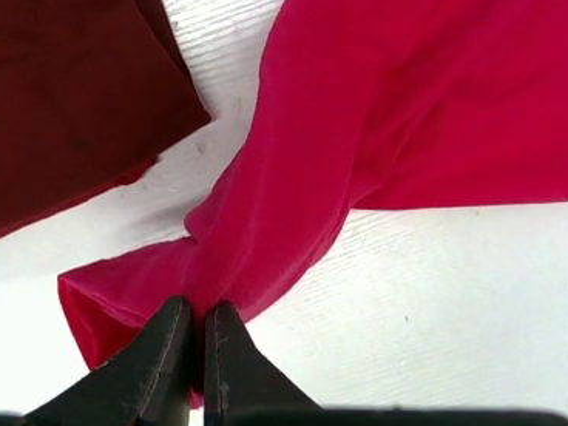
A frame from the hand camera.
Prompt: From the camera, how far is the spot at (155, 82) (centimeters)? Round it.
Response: About 28 cm from the camera.

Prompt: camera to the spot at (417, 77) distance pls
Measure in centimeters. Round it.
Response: I'd estimate 30 cm.

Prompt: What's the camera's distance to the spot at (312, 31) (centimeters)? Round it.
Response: It's roughly 30 cm from the lens.

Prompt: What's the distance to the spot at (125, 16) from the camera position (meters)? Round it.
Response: 0.27 m, roughly.

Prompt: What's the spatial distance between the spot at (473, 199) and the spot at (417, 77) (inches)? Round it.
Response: Close to 3 in.

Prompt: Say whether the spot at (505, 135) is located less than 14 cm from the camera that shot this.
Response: No

